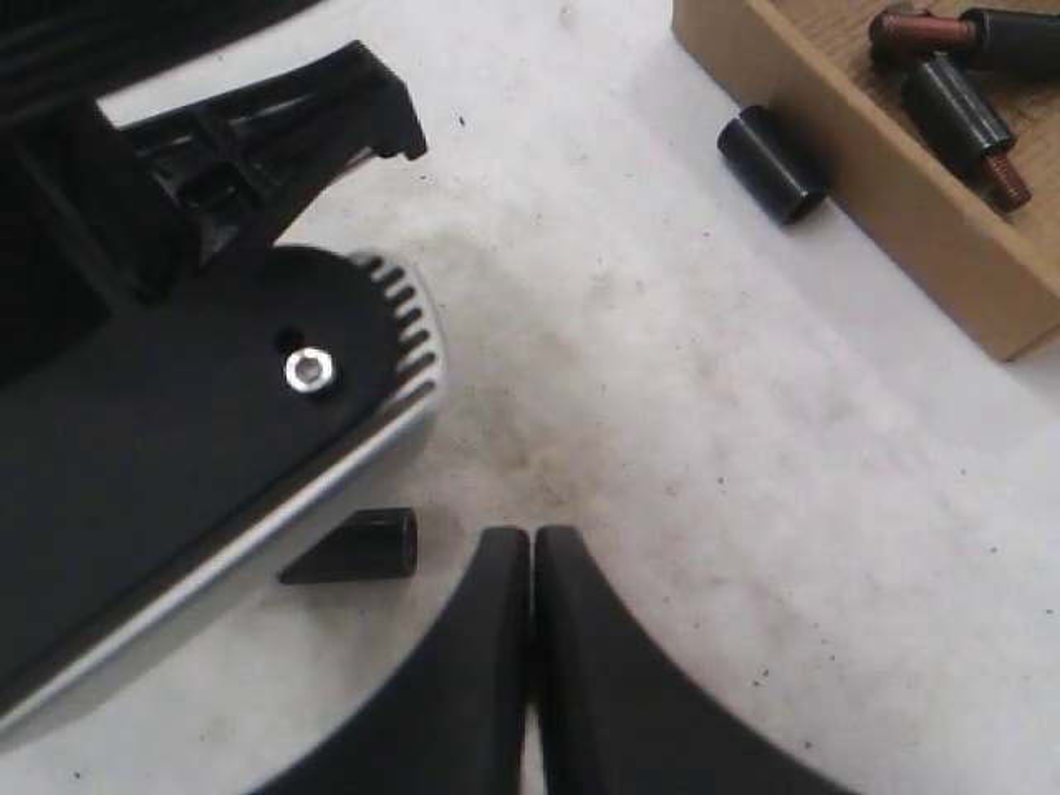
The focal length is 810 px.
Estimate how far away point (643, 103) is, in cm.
26.9
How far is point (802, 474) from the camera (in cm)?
22.3
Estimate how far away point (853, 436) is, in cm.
22.6
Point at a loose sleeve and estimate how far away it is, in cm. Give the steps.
Pixel: (774, 163)
Opposite edges: (732, 118), (809, 211)
Apparent size = √((809 − 732)² + (211 − 118)²) = 121 px
Real size ≈ 3.7 cm
Depth = focal length × real size ÷ apparent size = 810 × 3.7 ÷ 121 = 24.8 cm
